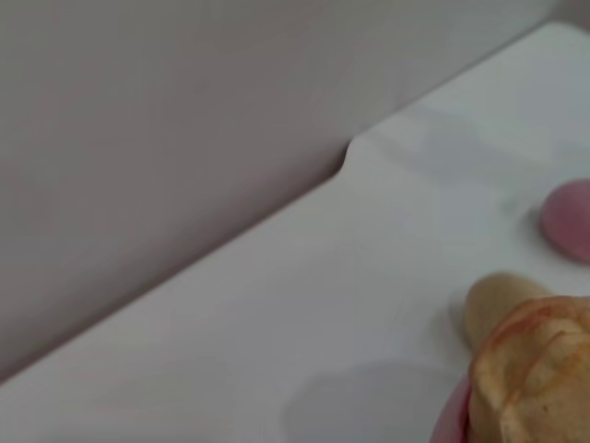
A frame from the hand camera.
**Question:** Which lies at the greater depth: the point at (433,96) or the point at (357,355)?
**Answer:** point at (433,96)

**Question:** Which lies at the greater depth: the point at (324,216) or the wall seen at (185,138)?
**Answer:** point at (324,216)

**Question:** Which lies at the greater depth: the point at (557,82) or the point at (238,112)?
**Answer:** point at (557,82)

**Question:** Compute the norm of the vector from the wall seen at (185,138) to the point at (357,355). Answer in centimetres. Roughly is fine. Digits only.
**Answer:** 17

